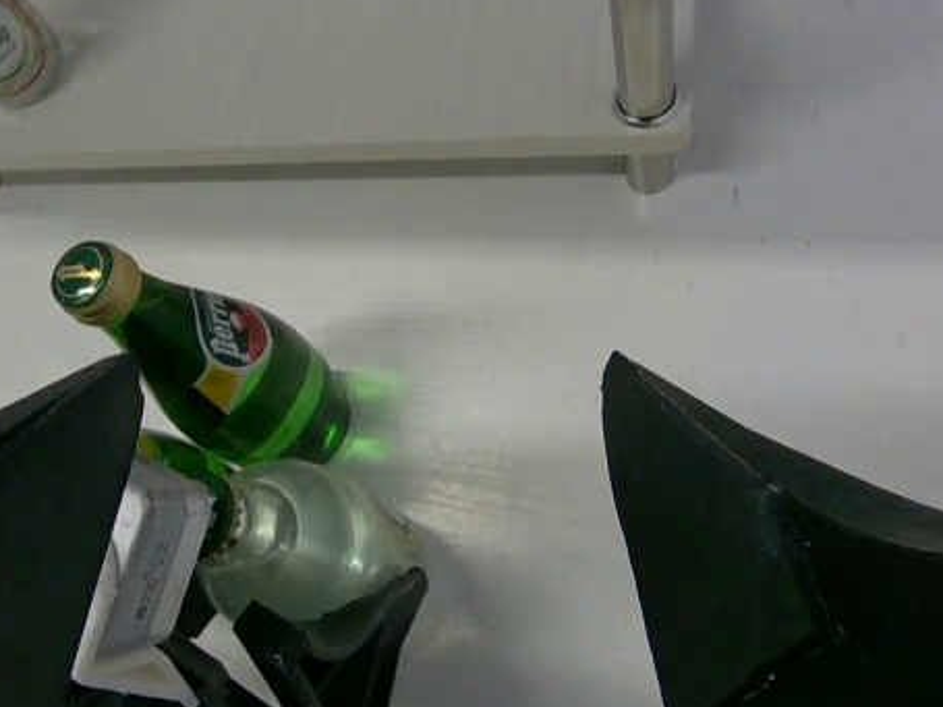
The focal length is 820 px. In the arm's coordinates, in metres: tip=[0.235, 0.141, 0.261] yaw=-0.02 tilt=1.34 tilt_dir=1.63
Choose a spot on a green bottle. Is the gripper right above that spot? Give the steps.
Green bottle: pixel (239, 380)
Spot straight below the gripper: (568, 555)
Gap right in the picture ≈ -0.112 m
Gap up in the picture ≈ 0.058 m
Picture right, in the arm's axes = (cos(yaw), sin(yaw)) = (cos(-0.02), sin(-0.02)) = (1.000, -0.020)
Picture up, in the arm's axes = (-sin(yaw), cos(yaw)) = (0.020, 1.000)
Move = gap right × picture right + gap up × picture up = -0.112 × (1.000, -0.020) + 0.058 × (0.020, 1.000) = (-0.111, 0.060) m
New position = tip + move = (0.235, 0.141) + (-0.111, 0.060) = (0.124, 0.201) m
Distance to move = √((-0.111)² + 0.060²) = 0.126 m
Lined up (within 0.02 m)? 0.126 ≥ 0.02, so no
